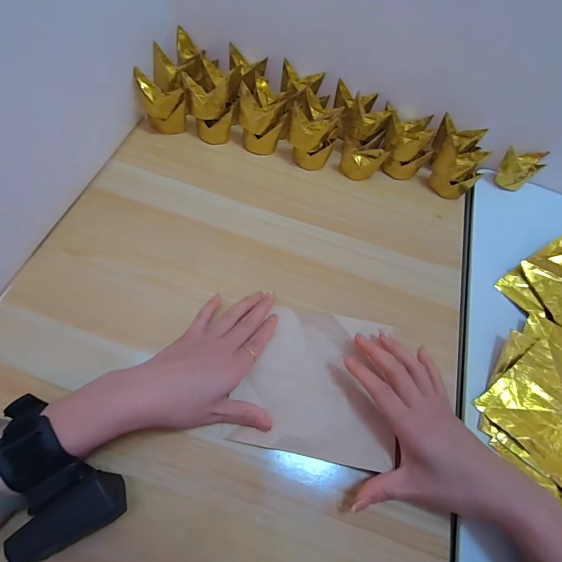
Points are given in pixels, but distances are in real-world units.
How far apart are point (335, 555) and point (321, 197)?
406mm

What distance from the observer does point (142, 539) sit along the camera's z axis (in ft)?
0.769

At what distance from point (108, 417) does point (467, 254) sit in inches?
16.67

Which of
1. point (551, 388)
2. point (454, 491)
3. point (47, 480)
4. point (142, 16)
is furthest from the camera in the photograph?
point (142, 16)

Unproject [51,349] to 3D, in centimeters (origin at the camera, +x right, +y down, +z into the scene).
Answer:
(-21.1, 6.3, 29.1)

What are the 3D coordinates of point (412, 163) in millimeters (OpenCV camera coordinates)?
(174, -155, 466)

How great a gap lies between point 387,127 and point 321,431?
386 mm

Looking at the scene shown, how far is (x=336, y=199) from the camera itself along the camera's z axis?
0.482m

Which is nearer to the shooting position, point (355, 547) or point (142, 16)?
point (355, 547)

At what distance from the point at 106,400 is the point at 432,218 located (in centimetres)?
43.3

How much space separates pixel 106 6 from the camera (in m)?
0.490

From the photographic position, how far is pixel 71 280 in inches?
12.93

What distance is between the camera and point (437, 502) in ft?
0.805

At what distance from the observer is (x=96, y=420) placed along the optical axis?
221 mm

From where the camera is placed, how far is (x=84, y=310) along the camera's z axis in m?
0.317

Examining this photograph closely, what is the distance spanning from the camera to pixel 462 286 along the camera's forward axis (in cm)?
40.2

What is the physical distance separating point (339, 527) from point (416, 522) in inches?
2.70

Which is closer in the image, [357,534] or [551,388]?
[357,534]

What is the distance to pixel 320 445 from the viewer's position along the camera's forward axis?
28.5 centimetres

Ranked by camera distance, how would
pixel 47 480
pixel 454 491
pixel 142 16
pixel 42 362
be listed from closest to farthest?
pixel 47 480 → pixel 454 491 → pixel 42 362 → pixel 142 16

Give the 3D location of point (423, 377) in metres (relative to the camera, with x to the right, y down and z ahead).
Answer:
(0.126, 0.087, 0.299)

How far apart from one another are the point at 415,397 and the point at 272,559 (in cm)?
16.8

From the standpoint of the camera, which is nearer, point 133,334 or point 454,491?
point 454,491
